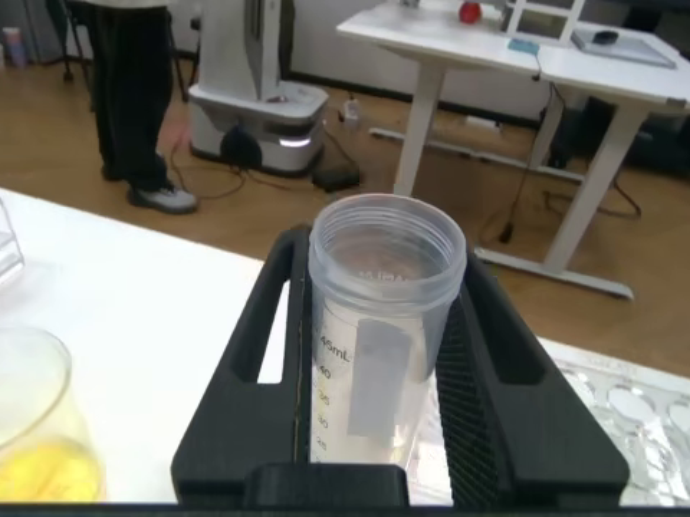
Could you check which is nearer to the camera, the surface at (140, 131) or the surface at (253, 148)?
The surface at (140, 131) is the nearer one.

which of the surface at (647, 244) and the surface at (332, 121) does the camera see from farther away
The surface at (332, 121) is the more distant one.

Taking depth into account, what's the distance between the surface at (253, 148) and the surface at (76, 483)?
Roughly 6.2ft.

